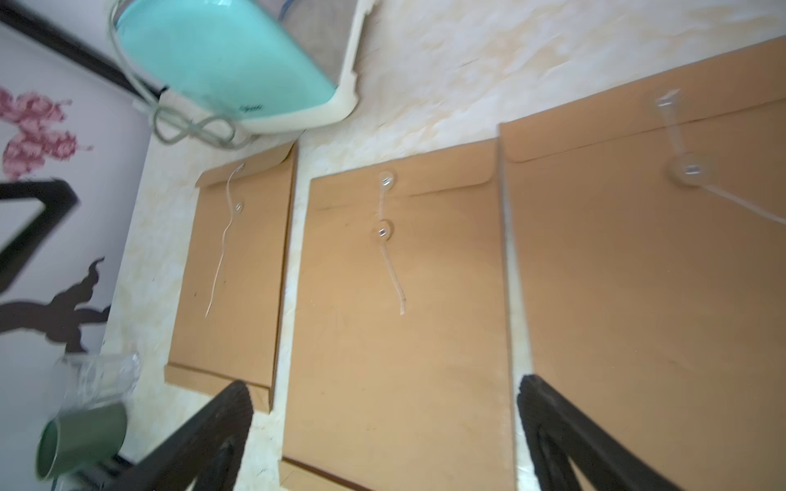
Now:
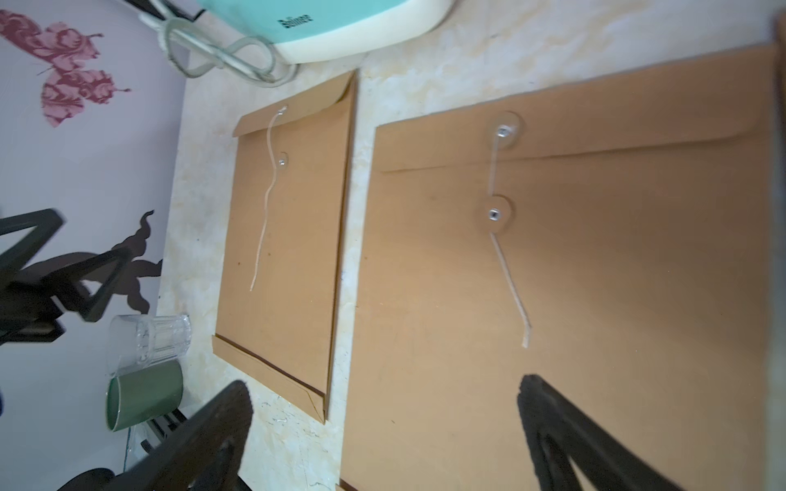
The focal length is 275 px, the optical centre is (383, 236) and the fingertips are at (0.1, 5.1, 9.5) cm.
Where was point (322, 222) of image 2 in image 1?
[270, 250]
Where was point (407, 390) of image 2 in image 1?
[332, 365]
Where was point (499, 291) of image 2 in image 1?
[387, 281]
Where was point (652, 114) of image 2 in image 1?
[454, 171]
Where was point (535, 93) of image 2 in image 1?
[402, 159]
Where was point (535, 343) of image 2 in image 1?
[408, 310]
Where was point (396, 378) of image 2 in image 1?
[324, 358]
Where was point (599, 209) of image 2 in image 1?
[434, 224]
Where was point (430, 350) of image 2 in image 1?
[347, 331]
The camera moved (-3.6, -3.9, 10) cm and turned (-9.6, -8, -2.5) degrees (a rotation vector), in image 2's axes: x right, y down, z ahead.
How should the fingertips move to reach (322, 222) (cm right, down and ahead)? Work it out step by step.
Match in image 1: (270, 250)
Lens distortion: small, but non-square pixels can throw off triangulation
Depth by eye: about 30.3 cm
Right of the camera = (x - centre x) * depth / focal length = (322 - 383) * 30.3 / 275 = -6.7 cm
Down from the camera = (y - centre y) * depth / focal length = (222 - 236) * 30.3 / 275 = -1.5 cm
From the fingertips = (right, down, depth) - fingertips = (-6.7, -1.5, 30.3) - (0.1, 5.1, 9.5) = (-6.8, -6.6, 20.8) cm
Between the fingers? no
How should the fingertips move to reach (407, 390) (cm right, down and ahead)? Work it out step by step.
Match in image 1: (332, 365)
Lens distortion: small
With the camera's turn undone = (332, 365) rotated by (9.6, 8, 2.5) degrees = (369, 309)
Disparity in y = 309 - 390 = -81 px
Pixels from centre = 309 - 236 = 73 px
Depth = (focal length * move down - pixels from centre * move ahead) / disparity = (275 * (-3.9) - 73 * 10) / (-81) = (-1072.5 - 730) / (-81) = -1802.5 / (-81) = 22.3 cm
Right of the camera: about 2.0 cm
Down from the camera: about 11.7 cm
From the fingertips = (right, down, depth) - fingertips = (2.0, 11.7, 22.3) - (0.1, 5.1, 9.5) = (1.9, 6.6, 12.8) cm
Between the fingers? no
